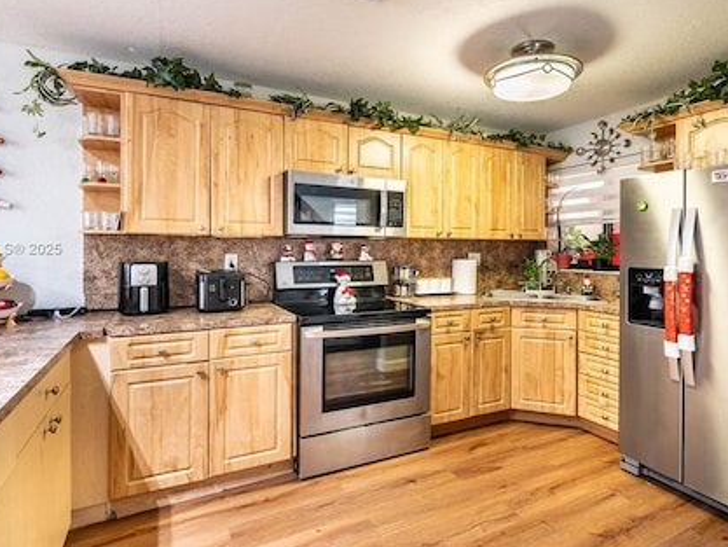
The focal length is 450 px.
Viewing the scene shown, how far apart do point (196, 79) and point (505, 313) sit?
265 centimetres

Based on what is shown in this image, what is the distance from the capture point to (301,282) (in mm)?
3287

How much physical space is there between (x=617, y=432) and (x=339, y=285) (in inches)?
86.5

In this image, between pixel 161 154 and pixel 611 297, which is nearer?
pixel 161 154

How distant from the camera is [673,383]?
2.36m

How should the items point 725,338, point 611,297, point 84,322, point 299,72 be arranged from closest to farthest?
point 725,338
point 84,322
point 299,72
point 611,297

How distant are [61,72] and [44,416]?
1.80 meters

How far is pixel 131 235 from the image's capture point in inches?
116

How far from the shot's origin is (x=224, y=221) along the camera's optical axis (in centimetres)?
290

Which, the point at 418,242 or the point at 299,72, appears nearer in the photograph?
the point at 299,72

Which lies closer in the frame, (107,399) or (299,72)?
(107,399)

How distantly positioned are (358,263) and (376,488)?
1.57 metres

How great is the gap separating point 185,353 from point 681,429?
2678 millimetres

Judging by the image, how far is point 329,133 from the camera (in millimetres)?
3149

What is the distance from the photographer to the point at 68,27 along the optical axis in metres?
2.46

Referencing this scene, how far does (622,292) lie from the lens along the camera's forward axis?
2.62m

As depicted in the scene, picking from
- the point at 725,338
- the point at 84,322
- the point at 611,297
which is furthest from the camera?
the point at 611,297

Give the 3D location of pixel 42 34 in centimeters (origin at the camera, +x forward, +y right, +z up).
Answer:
(256, -177, 133)

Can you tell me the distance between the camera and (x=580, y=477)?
2637 millimetres

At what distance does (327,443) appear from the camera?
276 centimetres

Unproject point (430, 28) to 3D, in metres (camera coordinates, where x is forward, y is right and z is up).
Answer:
(2.32, 0.37, 1.32)

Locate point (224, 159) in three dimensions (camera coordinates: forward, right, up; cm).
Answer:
(287, -86, 72)

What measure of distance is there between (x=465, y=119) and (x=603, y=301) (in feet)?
6.32
